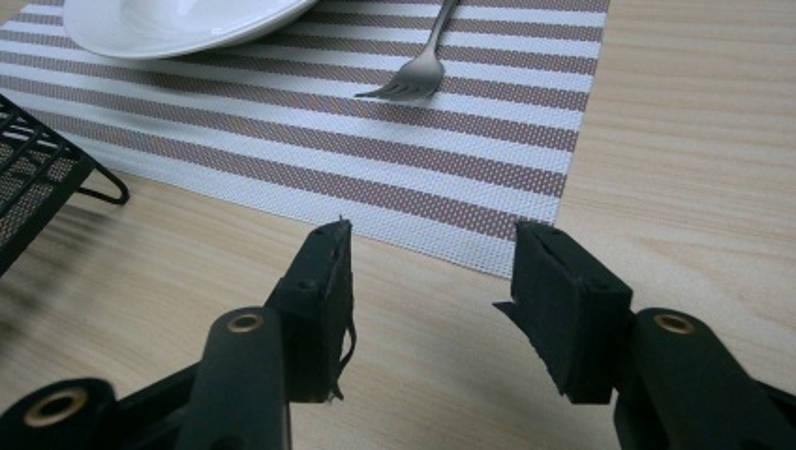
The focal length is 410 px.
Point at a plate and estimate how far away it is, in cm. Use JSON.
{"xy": [122, 29], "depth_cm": 23.4}
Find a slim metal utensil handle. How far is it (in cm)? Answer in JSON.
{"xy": [443, 23], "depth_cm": 21.6}
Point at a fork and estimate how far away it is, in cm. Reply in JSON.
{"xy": [413, 85], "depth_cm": 19.3}
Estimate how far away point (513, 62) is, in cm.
19.5
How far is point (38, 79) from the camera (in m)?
0.28
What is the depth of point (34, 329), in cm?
17.1
